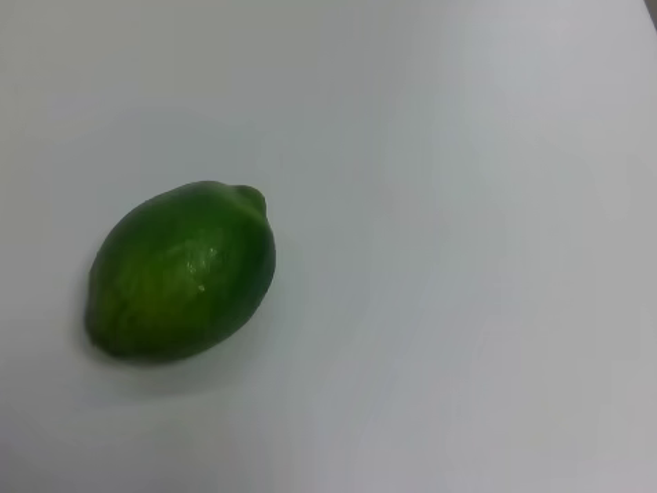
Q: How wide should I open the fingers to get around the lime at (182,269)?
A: Approximately 77 millimeters
